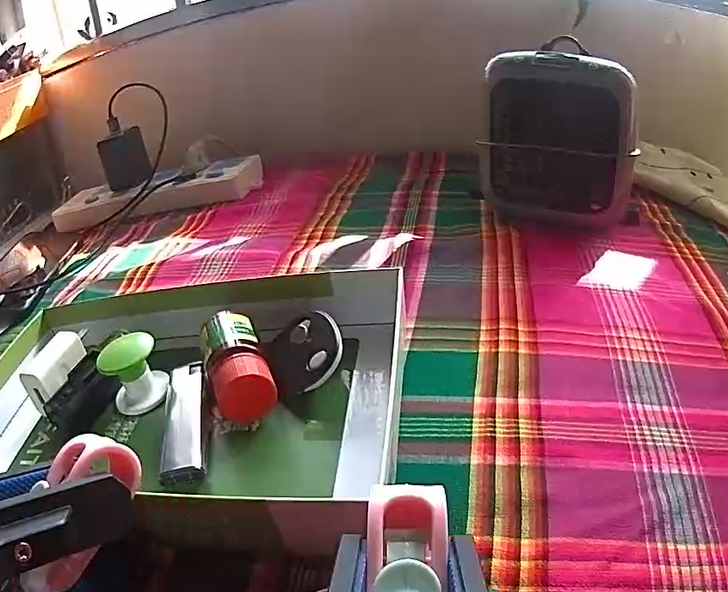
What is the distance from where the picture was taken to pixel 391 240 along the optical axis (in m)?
0.386

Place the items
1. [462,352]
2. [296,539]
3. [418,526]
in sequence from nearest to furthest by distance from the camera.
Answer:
1. [418,526]
2. [296,539]
3. [462,352]

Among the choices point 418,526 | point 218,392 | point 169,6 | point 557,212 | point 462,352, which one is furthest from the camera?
point 169,6

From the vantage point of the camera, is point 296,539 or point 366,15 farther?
point 366,15

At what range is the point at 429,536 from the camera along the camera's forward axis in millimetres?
108

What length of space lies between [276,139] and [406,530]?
580 millimetres

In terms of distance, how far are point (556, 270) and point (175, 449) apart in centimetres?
25.5

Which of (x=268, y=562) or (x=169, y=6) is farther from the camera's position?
(x=169, y=6)

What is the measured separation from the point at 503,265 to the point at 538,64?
0.502 ft

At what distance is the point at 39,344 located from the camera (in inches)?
12.05

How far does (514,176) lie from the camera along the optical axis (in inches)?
15.19

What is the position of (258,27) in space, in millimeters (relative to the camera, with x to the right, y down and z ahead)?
(-124, -321, 559)

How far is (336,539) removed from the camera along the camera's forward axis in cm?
16.7

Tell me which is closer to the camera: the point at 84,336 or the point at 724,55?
the point at 84,336

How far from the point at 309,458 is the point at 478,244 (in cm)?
21.6

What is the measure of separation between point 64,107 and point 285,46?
0.354 metres

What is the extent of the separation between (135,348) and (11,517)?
0.159m

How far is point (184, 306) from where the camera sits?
0.301 metres

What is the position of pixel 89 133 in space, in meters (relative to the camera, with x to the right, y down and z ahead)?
(-0.394, -0.255, 0.674)

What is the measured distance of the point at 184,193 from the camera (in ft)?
1.730

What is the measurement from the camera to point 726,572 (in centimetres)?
14.2

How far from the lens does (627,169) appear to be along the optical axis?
1.141 ft

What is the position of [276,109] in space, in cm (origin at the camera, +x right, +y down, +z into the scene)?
(-10.4, -22.7, 60.4)
